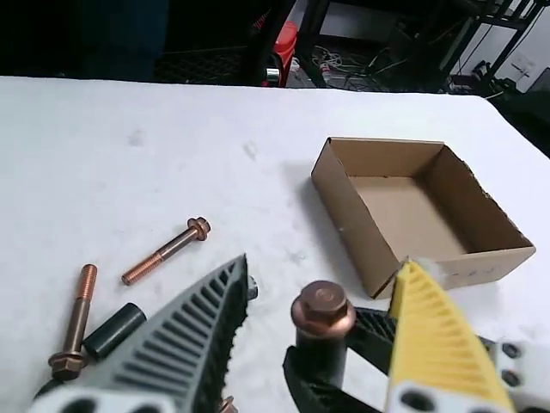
Along the viewing direction, how far away is point (122, 205)? Measure in mm. Leave out the unit.
281
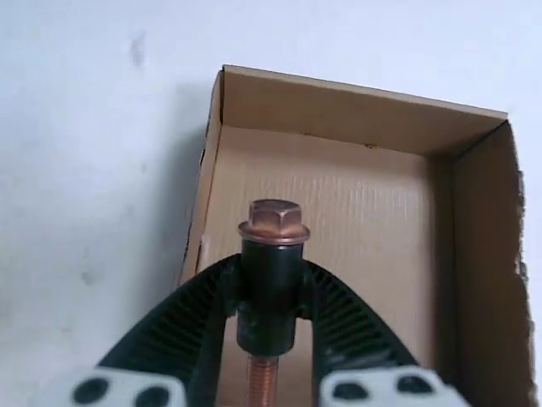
Along the viewing direction, how far away is point (199, 375)? Measure in mm. Leave out the unit.
83
